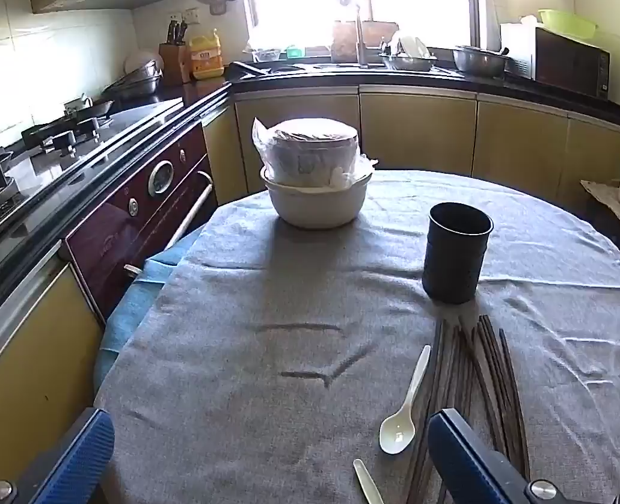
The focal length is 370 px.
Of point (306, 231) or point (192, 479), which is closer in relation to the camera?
point (192, 479)

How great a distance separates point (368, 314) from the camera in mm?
429

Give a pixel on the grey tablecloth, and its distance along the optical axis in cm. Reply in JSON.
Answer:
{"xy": [269, 278], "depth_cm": 49.7}

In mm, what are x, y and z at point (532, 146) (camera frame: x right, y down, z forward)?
(858, -432, 1197)

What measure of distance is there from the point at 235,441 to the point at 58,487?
0.871ft

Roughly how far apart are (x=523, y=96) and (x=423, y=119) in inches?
16.33

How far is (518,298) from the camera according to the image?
17.29 inches

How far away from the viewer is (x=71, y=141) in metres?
0.558

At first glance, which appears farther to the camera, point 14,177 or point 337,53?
point 337,53

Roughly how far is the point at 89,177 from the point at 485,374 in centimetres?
55.9

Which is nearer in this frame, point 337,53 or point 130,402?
point 130,402

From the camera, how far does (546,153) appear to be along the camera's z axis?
3.930 feet

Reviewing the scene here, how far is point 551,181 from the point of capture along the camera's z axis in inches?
49.47

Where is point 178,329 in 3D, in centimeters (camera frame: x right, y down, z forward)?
(-15.9, 9.2, 41.9)

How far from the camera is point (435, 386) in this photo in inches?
13.17

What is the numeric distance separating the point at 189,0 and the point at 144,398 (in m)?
1.793

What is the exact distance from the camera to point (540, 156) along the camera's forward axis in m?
1.209

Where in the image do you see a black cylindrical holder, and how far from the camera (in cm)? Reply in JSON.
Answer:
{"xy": [457, 252], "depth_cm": 40.0}

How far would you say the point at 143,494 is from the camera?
0.244m
